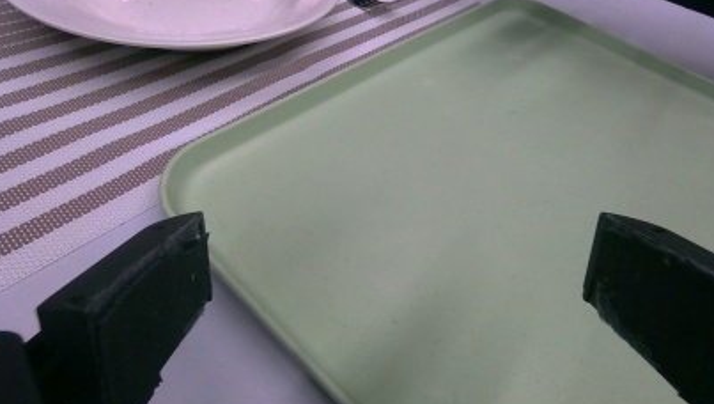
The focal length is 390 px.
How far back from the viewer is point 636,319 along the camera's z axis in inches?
3.03

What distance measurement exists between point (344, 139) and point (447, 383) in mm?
137

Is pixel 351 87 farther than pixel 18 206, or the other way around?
pixel 351 87

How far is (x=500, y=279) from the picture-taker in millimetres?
179

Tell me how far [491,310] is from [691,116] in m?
0.264

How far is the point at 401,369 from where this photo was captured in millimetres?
147

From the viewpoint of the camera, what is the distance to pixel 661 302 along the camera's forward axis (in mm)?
72

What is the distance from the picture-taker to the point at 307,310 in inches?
6.19

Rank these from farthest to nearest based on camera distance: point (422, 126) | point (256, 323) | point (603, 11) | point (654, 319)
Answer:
point (603, 11), point (422, 126), point (256, 323), point (654, 319)

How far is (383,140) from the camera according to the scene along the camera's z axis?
8.92 inches

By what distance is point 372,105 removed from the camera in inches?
9.65

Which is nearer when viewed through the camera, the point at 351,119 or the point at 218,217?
the point at 218,217

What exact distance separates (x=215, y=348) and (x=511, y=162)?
0.614ft

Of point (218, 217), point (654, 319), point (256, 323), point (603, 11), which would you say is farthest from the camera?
point (603, 11)

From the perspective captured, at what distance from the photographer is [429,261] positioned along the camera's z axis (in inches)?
7.06

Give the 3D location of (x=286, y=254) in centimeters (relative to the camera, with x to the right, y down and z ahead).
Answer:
(-3.1, 2.3, 17.2)

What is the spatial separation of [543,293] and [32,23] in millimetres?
346

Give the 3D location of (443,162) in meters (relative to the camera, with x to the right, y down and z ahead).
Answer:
(0.050, -0.023, 0.222)

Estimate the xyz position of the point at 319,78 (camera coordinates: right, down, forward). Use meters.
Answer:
(-0.025, -0.083, 0.259)

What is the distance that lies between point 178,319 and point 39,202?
0.150 meters

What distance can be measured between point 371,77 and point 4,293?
0.219 meters

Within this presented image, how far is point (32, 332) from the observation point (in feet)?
0.456

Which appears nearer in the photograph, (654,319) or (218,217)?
(654,319)
